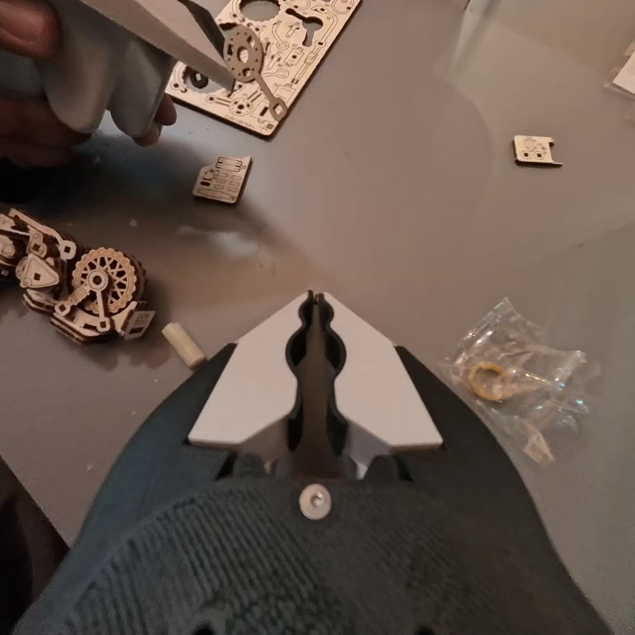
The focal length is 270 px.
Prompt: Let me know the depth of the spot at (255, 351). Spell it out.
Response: nine centimetres

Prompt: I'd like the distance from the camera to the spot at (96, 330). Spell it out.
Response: fourteen centimetres

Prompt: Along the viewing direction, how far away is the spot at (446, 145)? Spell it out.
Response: nineteen centimetres

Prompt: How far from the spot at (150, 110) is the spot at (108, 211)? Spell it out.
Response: seven centimetres

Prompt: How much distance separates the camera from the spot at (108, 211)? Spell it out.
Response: seventeen centimetres

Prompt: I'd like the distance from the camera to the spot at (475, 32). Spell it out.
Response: twenty-two centimetres

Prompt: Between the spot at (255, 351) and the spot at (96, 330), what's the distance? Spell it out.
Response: ten centimetres

